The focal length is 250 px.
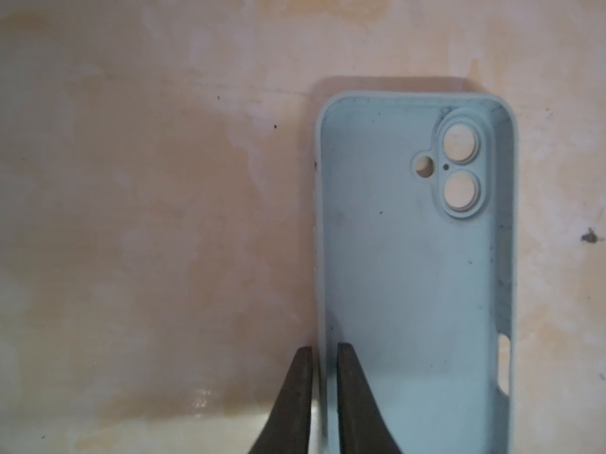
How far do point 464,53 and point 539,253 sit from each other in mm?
84

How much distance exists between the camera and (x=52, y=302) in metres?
0.096

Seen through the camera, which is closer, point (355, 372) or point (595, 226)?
point (355, 372)

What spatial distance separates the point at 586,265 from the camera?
0.334 ft

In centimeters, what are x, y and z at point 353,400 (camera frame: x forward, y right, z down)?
(6.7, 1.3, 4.2)

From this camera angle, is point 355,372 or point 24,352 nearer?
point 355,372

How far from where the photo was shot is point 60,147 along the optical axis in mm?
92

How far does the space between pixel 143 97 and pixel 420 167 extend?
103mm

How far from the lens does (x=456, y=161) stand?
0.096 m

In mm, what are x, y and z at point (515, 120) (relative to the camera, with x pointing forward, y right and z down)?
(91, 83, -39)

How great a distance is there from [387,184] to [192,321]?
87 mm

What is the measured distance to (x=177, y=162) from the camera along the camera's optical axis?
93 millimetres

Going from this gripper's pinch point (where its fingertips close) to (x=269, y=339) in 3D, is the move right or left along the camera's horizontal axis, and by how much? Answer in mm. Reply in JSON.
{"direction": "left", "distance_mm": 20}

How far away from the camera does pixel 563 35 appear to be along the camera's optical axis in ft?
0.307

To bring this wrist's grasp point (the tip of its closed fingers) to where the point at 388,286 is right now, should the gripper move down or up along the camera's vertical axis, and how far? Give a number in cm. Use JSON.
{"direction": "up", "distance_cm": 2.5}

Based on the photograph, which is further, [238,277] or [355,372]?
[238,277]

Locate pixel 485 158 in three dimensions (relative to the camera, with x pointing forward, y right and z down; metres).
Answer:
(0.096, 0.074, -0.026)

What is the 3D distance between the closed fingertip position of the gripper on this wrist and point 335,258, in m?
0.036

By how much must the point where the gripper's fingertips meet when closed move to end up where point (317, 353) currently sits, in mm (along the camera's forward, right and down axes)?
(4, -1, -1)

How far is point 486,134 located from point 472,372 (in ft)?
0.300

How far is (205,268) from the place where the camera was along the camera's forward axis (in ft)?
0.316

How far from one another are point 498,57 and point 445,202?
0.194 ft

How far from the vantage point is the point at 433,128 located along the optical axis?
9.5 centimetres

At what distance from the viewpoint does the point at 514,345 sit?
0.102 meters

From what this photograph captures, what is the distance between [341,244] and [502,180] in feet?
0.228
